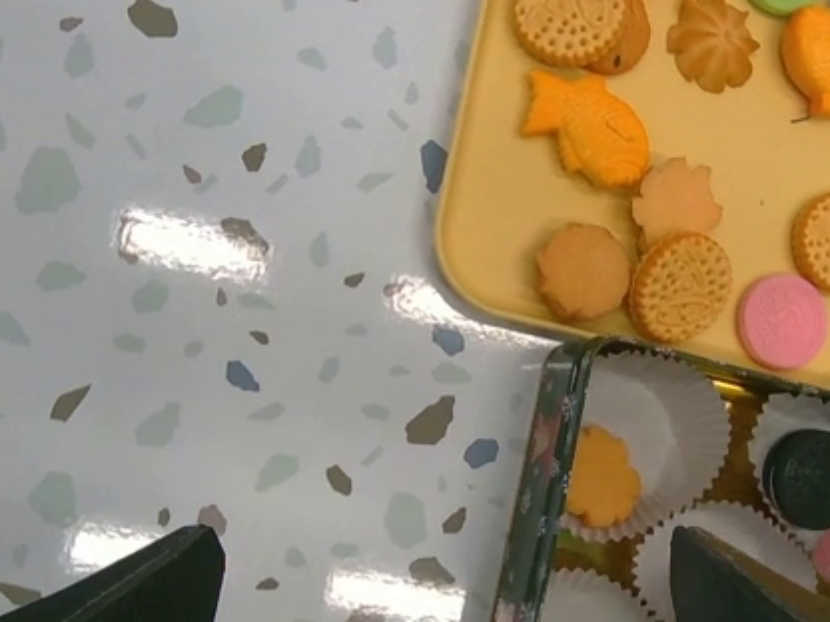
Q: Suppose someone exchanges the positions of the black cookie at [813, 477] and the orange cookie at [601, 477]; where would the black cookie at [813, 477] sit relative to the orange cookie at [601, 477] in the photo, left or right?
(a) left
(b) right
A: a
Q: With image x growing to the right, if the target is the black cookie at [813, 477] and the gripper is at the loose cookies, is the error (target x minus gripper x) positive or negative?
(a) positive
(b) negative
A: a
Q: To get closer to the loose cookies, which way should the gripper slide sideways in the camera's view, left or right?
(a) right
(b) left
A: a
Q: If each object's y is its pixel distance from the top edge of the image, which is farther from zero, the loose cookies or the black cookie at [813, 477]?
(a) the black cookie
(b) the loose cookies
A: a
